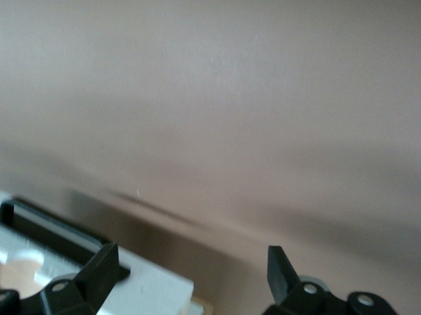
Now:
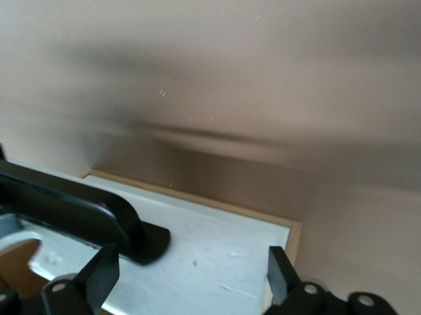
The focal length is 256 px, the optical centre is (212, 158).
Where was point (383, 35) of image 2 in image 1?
[262, 199]
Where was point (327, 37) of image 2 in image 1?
[237, 192]
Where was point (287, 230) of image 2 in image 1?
[203, 310]
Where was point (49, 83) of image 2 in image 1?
[58, 165]
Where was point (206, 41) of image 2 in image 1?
[174, 174]
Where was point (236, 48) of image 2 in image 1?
[190, 183]
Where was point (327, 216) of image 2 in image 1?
[231, 304]
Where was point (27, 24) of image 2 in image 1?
[63, 129]
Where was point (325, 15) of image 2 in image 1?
[237, 181]
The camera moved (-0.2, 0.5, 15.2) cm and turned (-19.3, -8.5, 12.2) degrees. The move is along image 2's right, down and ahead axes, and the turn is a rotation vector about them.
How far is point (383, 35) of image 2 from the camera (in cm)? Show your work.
Match in image 1: (262, 199)
Lens distortion: small
Without the rotation = (262, 199) rotated by (19.3, 8.5, -12.2) degrees = (302, 96)
Shift in x = 302 - 383 = -81 px
Pixels from centre = 302 - 212 = 90 px
Depth = (focal length * move right - pixels from centre * move ahead) / shift = (256 * (-0.2) - 90 * 15.2) / (-81) = (-51.2 - 1368) / (-81) = -1419.2 / (-81) = 17.5 cm
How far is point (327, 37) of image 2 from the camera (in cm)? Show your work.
Match in image 1: (237, 192)
Lens distortion: small
Without the rotation = (237, 192) rotated by (19.3, 8.5, -12.2) degrees = (275, 94)
Shift in y = 94 - 37 = 57 px
Pixels from centre = 94 - 158 = -64 px
Depth = (focal length * move down - pixels from centre * move ahead) / shift = (256 * 0.5 - (-64) * 15.2) / 57 = (128 - (-972.8)) / 57 = 1100.8 / 57 = 19.3 cm
